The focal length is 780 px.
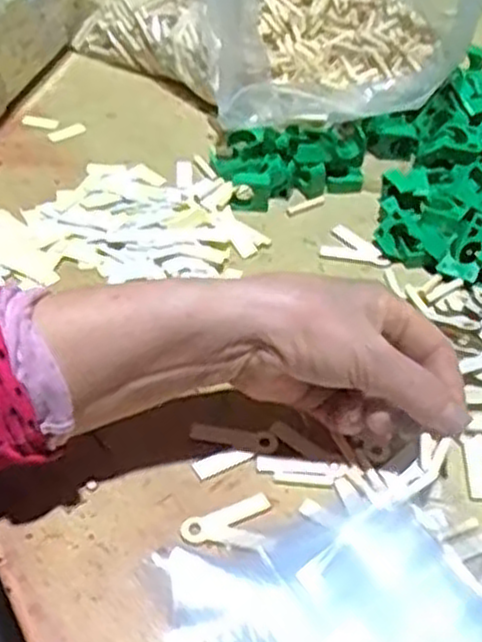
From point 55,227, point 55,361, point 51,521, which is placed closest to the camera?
point 55,361

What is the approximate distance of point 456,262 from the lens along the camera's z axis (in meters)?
0.487

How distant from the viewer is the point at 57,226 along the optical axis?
0.505 meters

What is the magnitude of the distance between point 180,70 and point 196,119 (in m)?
0.042

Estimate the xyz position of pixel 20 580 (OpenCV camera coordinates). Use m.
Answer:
(-0.100, 0.118, 0.345)

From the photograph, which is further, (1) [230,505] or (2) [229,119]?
(2) [229,119]

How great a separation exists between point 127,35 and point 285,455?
0.388 m

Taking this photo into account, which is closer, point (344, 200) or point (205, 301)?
point (205, 301)

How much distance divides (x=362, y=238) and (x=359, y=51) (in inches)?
6.75

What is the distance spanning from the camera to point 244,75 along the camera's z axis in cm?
54.0

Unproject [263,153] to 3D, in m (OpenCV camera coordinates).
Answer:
(0.015, -0.114, 0.545)

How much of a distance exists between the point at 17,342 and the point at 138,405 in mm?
65

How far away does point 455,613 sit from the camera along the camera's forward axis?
1.119ft

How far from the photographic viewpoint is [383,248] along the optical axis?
0.509 m

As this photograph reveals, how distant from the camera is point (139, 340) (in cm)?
33.2

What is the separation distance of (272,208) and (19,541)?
28.1 cm

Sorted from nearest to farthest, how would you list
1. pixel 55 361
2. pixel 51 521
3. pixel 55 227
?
pixel 55 361 → pixel 51 521 → pixel 55 227

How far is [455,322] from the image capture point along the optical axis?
44.5cm

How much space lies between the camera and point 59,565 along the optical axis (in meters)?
0.353

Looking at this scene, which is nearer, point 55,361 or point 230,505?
point 55,361

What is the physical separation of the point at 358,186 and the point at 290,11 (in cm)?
21.0

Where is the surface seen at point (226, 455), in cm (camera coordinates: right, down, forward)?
(-0.8, 7.0, 39.9)

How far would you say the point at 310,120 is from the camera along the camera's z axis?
0.544 meters
